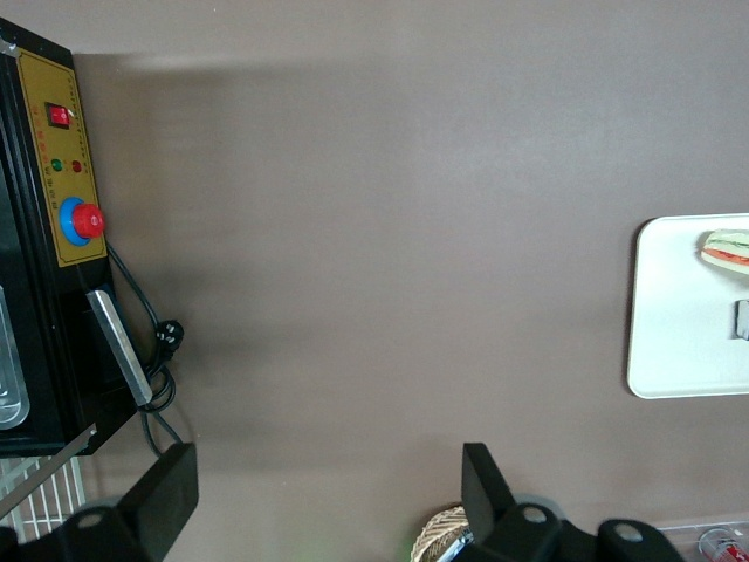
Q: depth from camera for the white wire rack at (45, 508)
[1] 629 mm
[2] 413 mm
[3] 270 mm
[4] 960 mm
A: 1
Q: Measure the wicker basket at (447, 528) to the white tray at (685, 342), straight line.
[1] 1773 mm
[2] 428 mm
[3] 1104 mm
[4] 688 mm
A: 2
